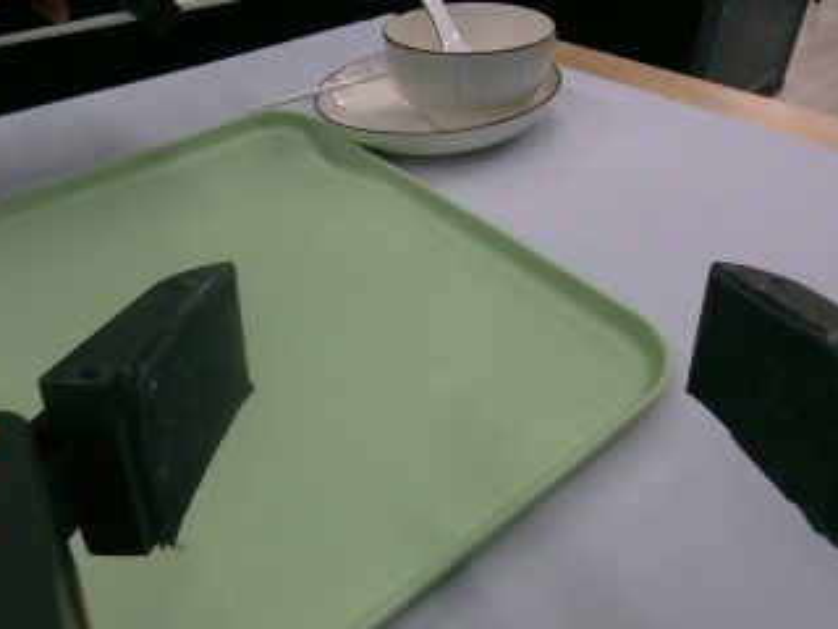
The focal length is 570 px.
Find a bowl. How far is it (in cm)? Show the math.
Location: (483, 82)
Edges: (388, 58), (551, 58)
Apparent size = 551 - 388 = 163 px
True size ≈ 10.7 cm
Distance = focal length × true size / apparent size = 570 × 10.7 / 163 = 37.4 cm
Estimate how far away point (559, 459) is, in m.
0.20
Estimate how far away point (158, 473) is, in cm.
7.2
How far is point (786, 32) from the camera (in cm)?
172.2
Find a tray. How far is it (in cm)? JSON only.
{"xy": [454, 370], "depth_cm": 24.2}
